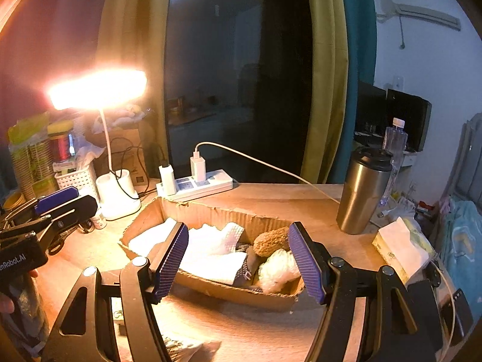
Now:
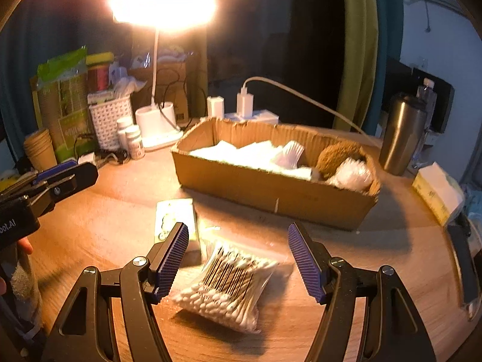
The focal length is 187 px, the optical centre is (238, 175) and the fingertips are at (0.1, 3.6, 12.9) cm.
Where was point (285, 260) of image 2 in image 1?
[212, 339]
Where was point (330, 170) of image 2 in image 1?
[264, 256]
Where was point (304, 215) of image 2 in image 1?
[235, 300]
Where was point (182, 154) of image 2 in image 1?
[125, 247]
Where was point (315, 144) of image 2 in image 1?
[254, 225]
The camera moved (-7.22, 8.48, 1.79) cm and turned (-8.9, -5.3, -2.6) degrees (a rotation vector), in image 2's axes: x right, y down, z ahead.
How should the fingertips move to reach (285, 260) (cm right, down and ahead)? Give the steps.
Same point in image 1: (212, 339)
Lens distortion: too large to triangulate
Depth by eye ≈ 17.8 cm
Right of the camera ≈ 5.0 cm
Down from the camera ≈ 9.0 cm
From the fingertips = (right, down, depth) − fingertips = (5.0, 9.0, 17.8) − (0.1, 3.6, 12.9) = (4.9, 5.4, 4.9) cm
Between the fingers? no
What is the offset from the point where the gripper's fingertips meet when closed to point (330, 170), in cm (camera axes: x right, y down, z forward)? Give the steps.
Same point in image 1: (264, 256)
Lens distortion: too large to triangulate
Depth by eye ≈ 23.5 cm
Right of the camera ≈ 12.7 cm
Down from the camera ≈ -0.6 cm
From the fingertips = (right, down, depth) − fingertips = (12.7, -0.6, 23.5) − (0.1, 3.6, 12.9) = (12.6, -4.2, 10.6) cm
Between the fingers? no
